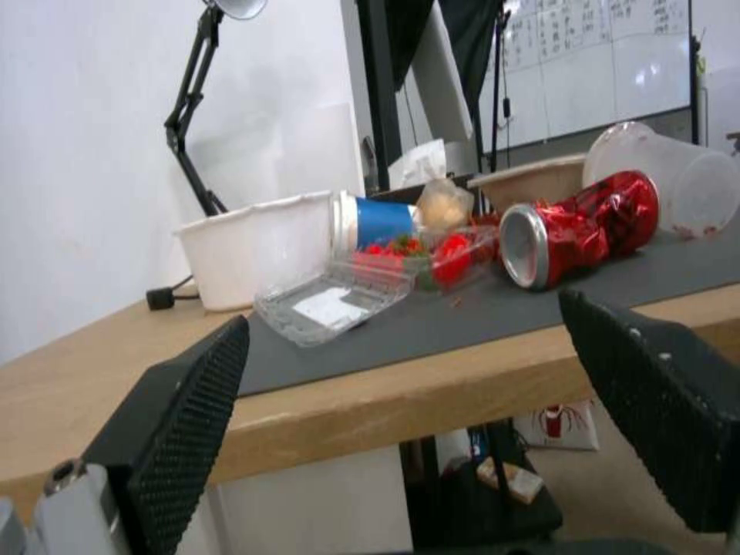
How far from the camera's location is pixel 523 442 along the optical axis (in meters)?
1.410

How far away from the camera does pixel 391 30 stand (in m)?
1.027

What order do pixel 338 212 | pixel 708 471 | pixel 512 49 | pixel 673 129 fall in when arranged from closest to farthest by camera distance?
pixel 708 471 → pixel 338 212 → pixel 512 49 → pixel 673 129

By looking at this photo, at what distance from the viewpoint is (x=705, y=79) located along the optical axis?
253.3 cm

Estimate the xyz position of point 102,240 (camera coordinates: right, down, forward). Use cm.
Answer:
(-60.1, -7.5, 82.4)

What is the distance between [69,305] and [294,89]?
629 mm

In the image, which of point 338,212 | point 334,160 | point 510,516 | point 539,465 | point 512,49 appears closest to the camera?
point 338,212

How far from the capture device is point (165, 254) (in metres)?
0.832

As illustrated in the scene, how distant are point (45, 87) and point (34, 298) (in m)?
0.349

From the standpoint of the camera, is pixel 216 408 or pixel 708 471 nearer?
pixel 708 471

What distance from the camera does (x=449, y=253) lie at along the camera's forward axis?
31.8 centimetres

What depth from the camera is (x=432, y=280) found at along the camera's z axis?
1.046ft

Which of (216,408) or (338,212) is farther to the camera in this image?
(338,212)

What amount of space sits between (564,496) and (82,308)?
1.392 metres

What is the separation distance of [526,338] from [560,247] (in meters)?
0.081

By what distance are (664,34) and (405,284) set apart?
314.4cm

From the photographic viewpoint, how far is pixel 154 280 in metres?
0.840

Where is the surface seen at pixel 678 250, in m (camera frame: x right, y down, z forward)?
(0.240, -0.021, 0.293)

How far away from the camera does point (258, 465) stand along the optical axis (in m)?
0.189

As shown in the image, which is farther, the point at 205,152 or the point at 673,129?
the point at 673,129

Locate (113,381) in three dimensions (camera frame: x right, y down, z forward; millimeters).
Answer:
(-210, 59, 302)

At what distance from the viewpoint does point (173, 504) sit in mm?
80

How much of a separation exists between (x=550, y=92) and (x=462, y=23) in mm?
1510
